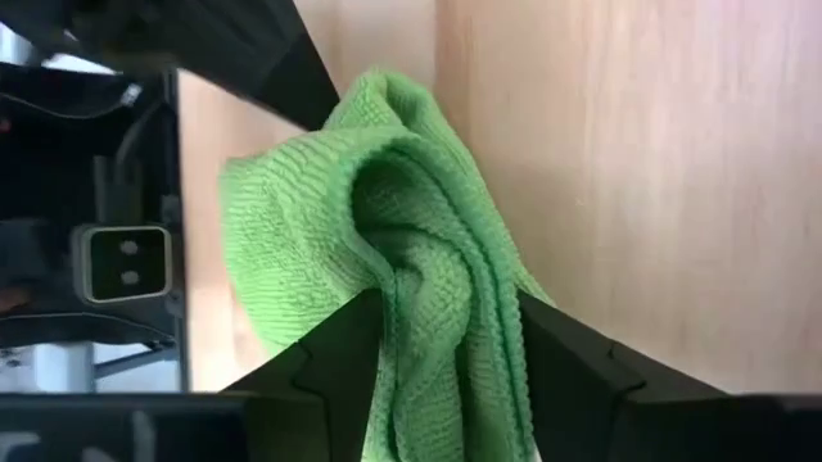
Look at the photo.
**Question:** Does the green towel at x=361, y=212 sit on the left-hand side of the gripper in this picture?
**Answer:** Yes.

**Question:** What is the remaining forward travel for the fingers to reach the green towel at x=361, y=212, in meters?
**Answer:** Still 0.017 m.

